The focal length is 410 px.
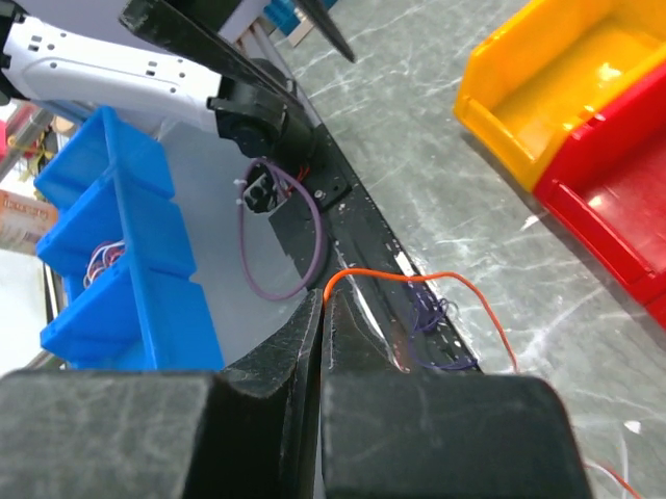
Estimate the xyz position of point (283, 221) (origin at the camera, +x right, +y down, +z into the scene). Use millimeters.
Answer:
(-73, -32, 521)

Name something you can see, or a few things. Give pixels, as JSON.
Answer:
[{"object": "blue bin", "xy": [114, 250]}, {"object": "thin orange cable", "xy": [450, 274]}, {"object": "small purple cable", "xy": [428, 312]}]

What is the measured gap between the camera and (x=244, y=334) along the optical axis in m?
0.506

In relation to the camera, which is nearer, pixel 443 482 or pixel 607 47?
pixel 443 482

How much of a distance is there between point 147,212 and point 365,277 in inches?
12.74

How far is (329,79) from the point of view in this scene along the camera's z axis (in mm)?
558

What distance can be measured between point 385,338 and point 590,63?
32.8cm

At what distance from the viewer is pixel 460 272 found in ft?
1.292

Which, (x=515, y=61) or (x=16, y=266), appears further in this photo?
(x=16, y=266)

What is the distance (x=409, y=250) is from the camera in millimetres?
428

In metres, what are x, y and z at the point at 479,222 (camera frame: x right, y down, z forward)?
(0.135, -0.024, 0.398)

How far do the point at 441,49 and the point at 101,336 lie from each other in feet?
1.902

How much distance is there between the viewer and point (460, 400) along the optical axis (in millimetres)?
32

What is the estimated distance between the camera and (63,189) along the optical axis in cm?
69.9

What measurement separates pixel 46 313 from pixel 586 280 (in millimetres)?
2741

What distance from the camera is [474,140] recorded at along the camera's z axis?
1.391 feet

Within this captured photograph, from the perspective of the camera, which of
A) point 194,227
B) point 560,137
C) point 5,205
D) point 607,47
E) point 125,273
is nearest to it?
point 560,137

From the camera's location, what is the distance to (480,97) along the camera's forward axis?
399mm
